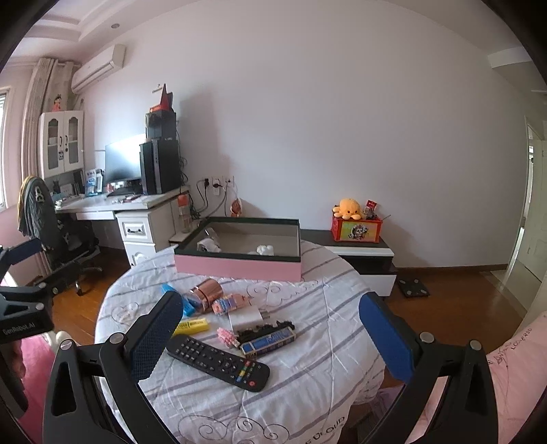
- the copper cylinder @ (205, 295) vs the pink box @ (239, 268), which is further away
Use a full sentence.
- Between the copper cylinder @ (205, 295) and the pink box @ (239, 268), the one lying at greater depth is the pink box.
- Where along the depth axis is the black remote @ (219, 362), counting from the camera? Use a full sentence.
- From the lens, the black remote @ (219, 362) is about 23.0 cm away.
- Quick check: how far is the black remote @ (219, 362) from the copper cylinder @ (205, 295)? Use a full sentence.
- The Euclidean distance from the black remote @ (219, 362) to the copper cylinder @ (205, 295) measures 12.8 cm.
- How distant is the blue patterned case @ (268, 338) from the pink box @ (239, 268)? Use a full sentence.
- The real-world distance between the pink box @ (239, 268) and the blue patterned case @ (268, 338) is approximately 18.5 cm.
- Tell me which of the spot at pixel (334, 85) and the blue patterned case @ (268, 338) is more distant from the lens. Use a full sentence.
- Between the spot at pixel (334, 85) and the blue patterned case @ (268, 338), the greater distance from the camera belongs to the spot at pixel (334, 85).
